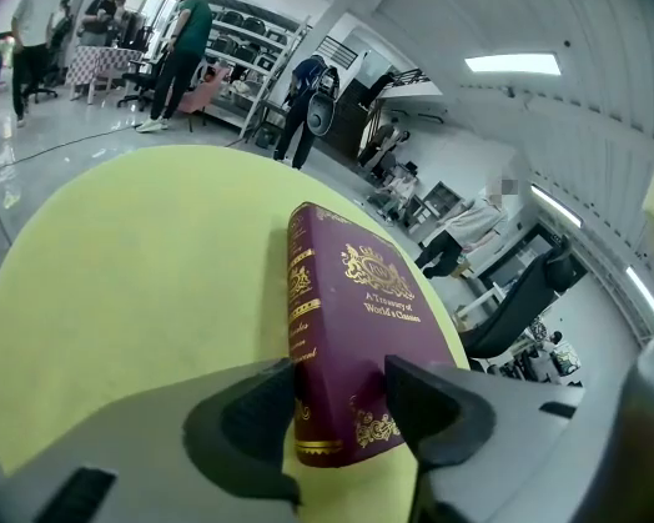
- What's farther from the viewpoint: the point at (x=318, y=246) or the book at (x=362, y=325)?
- It's the point at (x=318, y=246).
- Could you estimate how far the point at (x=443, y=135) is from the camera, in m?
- Maybe 3.717m.
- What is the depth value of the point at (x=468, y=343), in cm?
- That's 61.9cm.
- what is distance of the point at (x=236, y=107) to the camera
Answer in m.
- Approximately 2.526m.
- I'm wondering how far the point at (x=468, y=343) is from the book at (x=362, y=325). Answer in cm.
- Approximately 80.0cm.
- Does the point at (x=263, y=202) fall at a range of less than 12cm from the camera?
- no
